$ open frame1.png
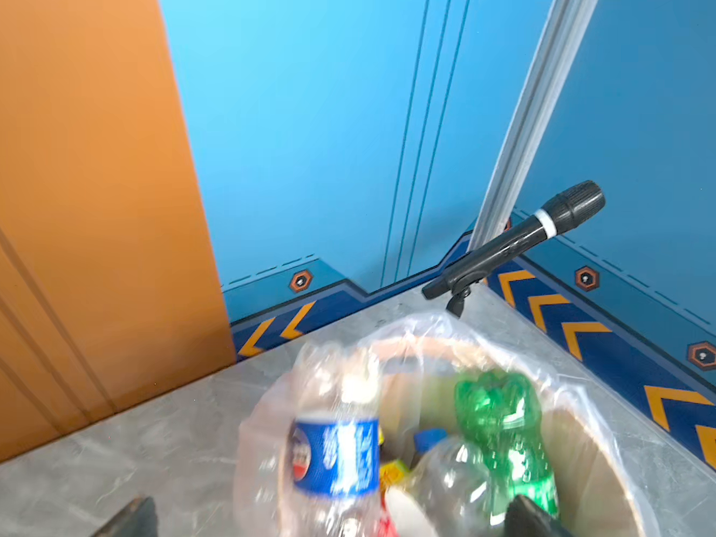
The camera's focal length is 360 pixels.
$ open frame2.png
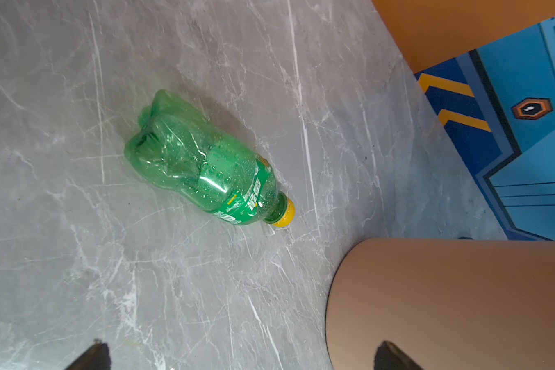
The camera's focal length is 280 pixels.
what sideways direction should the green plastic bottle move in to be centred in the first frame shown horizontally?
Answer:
left
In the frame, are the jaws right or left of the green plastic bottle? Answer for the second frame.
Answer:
right
